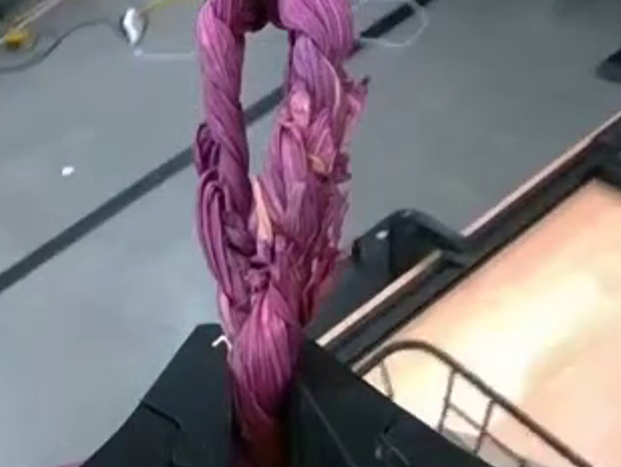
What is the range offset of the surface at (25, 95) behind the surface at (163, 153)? Approx. 0.37 m.
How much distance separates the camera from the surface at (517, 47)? Approx. 2.18 m.
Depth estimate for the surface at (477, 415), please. Approx. 0.51 m.
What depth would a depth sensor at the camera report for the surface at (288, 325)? Approx. 0.09 m.
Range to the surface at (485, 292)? Approx. 0.56 m.
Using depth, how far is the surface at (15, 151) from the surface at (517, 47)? Approx. 1.73 m.
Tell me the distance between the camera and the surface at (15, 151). Approx. 2.25 m.
